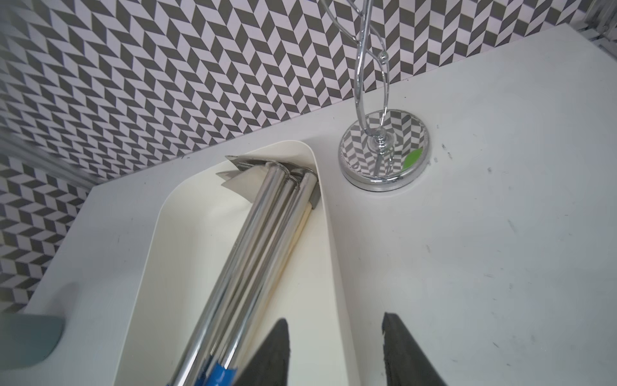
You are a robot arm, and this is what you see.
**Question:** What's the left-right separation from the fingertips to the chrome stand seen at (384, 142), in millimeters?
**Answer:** 100 millimeters right

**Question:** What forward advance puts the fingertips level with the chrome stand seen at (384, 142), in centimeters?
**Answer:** around 28.0 centimeters

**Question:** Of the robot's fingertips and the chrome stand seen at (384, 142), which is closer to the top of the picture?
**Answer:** the chrome stand seen at (384, 142)

